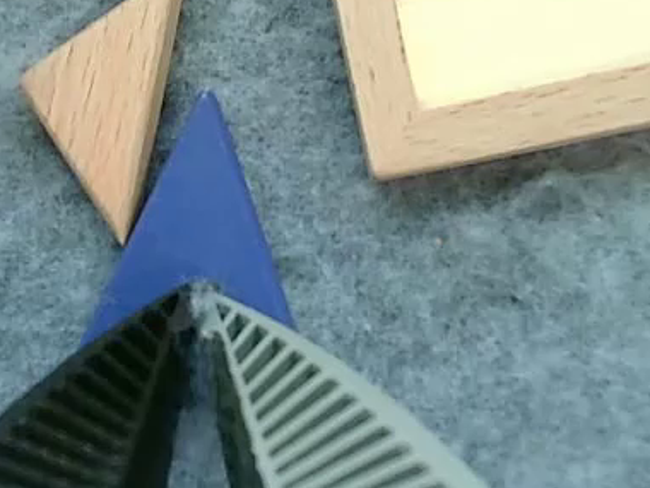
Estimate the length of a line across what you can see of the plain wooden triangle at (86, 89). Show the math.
Real size ≈ 2.4 cm
Opposite edges: (25, 76), (160, 106)
Size in the image = √((160 - 25)² + (106 - 76)²) = 138 px
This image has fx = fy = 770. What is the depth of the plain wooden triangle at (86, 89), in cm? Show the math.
Depth = focal length · real size / size in the image = 770 · 2.4 / 138 = 13.4 cm
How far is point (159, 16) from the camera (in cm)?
13.1
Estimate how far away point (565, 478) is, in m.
0.126
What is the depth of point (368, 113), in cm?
12.6
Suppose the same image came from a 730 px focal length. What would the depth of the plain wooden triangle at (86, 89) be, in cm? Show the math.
Depth = focal length · real size / size in the image = 730 · 2.4 / 138 = 12.7 cm
